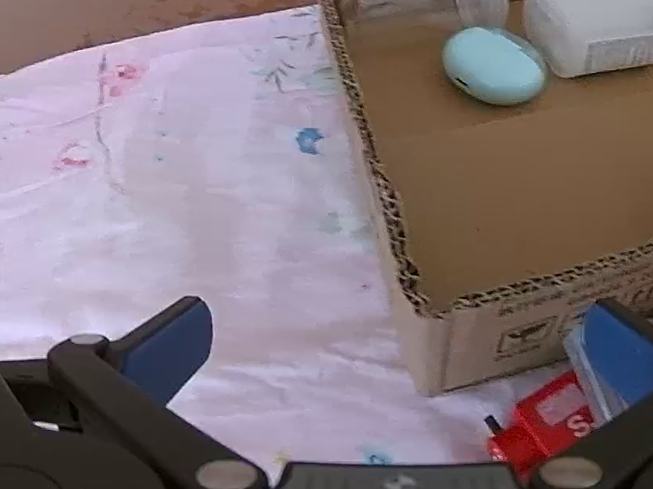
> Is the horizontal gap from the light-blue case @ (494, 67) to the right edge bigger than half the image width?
No
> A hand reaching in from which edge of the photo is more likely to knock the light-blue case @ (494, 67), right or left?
Right
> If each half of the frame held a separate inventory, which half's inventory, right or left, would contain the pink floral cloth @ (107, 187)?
Left
